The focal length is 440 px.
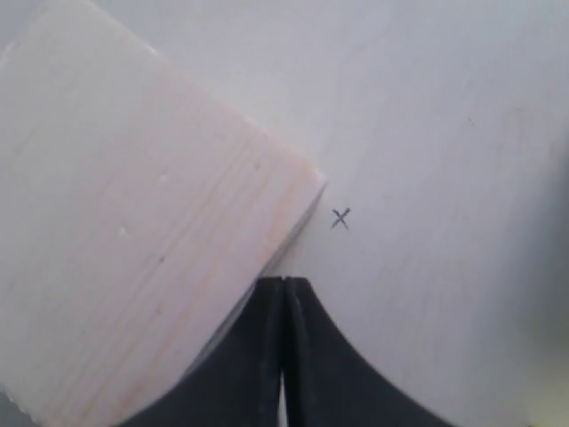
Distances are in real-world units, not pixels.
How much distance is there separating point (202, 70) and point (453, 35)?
10.2 centimetres

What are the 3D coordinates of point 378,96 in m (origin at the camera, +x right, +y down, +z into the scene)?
(0.038, -0.039, 0.176)

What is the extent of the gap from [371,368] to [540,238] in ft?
0.404

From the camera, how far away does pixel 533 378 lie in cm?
16.2

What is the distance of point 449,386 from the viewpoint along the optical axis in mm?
163

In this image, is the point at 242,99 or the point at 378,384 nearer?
the point at 378,384

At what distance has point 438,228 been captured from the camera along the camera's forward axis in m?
0.169

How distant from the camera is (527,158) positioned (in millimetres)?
170

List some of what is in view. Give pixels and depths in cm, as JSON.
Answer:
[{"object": "cross", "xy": [340, 218], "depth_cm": 17.2}]

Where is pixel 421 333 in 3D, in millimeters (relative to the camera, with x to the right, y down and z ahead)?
(52, 52, 165)

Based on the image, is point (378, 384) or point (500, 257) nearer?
point (378, 384)

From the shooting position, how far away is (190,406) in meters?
0.062

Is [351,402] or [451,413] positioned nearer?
[351,402]

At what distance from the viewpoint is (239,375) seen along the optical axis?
0.234ft

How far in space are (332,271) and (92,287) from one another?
0.287 feet

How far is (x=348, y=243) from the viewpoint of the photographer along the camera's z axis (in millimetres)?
170

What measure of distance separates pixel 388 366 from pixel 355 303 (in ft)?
0.085

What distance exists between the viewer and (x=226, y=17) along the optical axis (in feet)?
0.600
